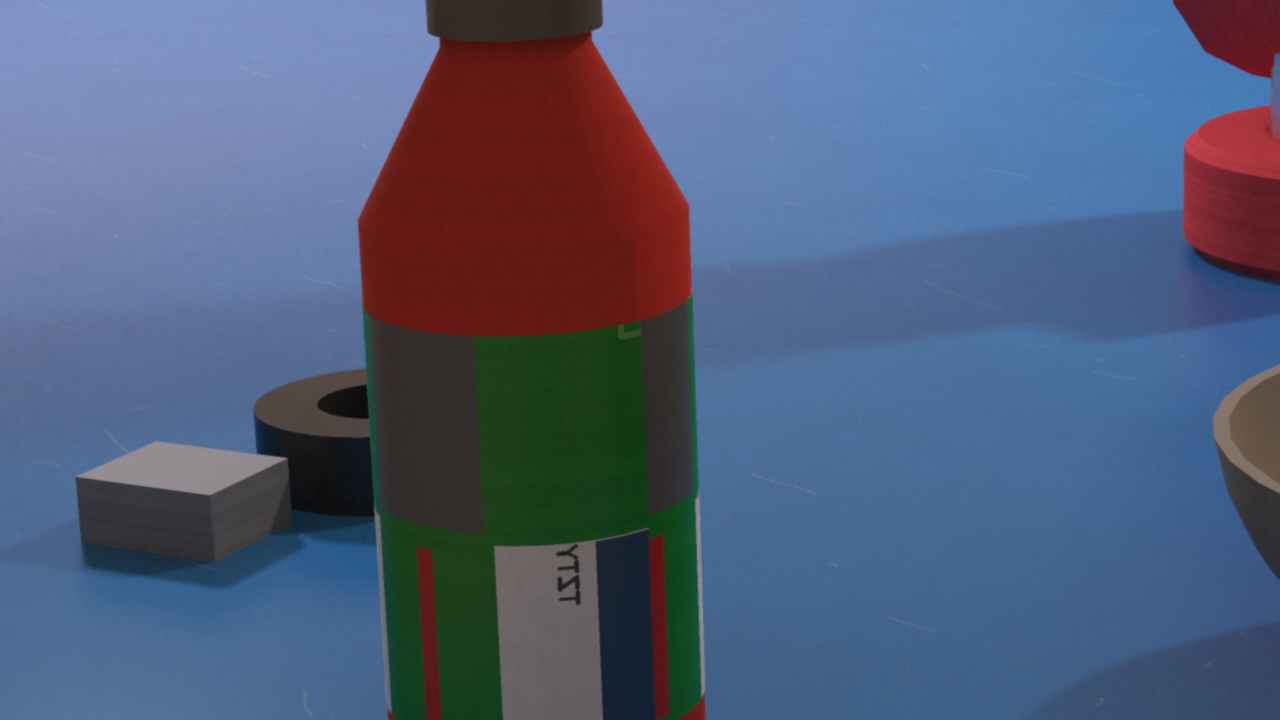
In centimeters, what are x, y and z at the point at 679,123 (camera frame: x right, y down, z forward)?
(1.5, -9.0, 117.0)

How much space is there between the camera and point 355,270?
951 millimetres

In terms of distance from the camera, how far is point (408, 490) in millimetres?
525

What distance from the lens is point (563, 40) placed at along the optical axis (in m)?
0.515

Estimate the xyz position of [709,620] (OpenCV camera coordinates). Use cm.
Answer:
(1.4, 5.4, 63.3)

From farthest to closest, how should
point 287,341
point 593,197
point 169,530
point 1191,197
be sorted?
point 1191,197, point 287,341, point 169,530, point 593,197

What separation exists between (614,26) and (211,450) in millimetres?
726

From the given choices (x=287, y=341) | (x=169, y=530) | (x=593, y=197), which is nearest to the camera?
(x=593, y=197)

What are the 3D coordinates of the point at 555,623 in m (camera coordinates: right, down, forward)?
(-0.014, 0.045, 0.522)

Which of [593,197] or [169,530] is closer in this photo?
[593,197]

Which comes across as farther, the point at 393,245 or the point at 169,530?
the point at 169,530

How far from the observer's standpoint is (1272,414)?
1.994 ft

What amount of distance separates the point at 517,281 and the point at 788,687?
126 mm

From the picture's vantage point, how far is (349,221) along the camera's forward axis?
1021 millimetres

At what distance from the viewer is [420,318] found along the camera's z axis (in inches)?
20.24

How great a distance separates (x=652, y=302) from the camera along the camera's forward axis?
51.8 cm

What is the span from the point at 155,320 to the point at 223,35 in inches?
21.57

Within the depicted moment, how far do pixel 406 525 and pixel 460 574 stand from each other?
1.4cm

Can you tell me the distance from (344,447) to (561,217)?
8.25 inches

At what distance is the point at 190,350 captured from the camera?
863 millimetres

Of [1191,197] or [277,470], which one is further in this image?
[1191,197]

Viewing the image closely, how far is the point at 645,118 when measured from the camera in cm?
118.3

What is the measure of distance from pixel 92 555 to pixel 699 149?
470 mm
